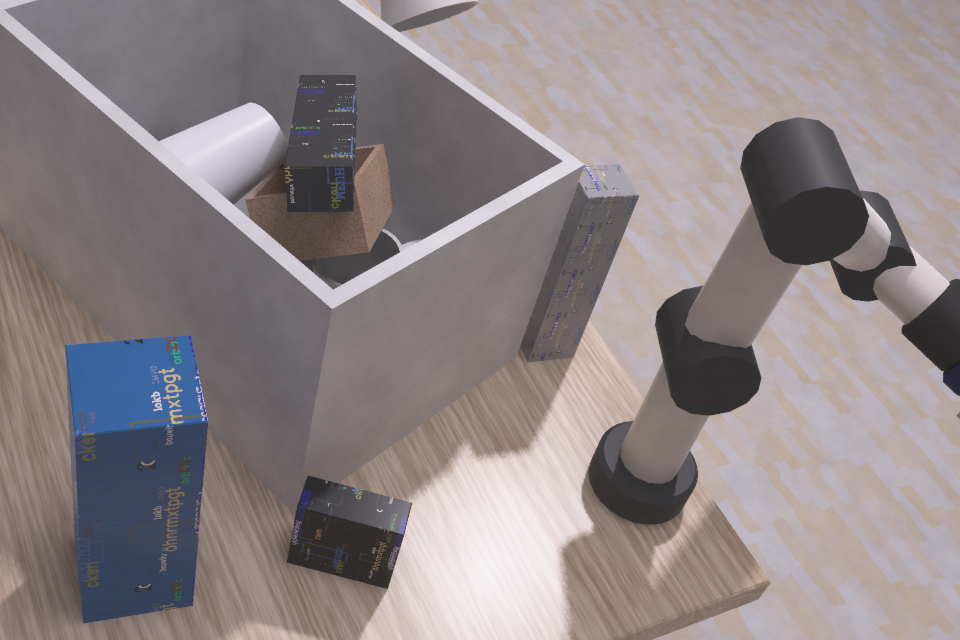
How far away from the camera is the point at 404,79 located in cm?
94.7

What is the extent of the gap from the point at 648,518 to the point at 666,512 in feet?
0.049

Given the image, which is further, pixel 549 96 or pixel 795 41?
pixel 795 41

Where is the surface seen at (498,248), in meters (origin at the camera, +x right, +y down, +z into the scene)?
(0.014, -0.052, 0.847)

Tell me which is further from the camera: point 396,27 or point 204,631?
point 396,27

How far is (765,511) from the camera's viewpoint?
204.9 centimetres

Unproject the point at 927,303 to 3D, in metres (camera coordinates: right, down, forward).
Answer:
(0.367, -0.014, 0.947)

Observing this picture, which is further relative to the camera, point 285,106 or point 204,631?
point 285,106

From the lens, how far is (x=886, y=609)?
1.956 m

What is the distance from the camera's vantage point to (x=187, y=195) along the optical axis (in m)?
0.767

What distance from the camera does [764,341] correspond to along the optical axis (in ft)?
7.762

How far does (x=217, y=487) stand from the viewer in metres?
0.864

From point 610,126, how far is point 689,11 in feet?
2.292

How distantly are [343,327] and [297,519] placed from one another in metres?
0.149

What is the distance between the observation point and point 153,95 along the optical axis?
1.023 metres

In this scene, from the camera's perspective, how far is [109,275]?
0.897 metres

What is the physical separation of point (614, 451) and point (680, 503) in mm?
66

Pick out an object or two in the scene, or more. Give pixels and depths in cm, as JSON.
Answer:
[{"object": "box", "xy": [580, 262], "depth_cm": 94.6}]
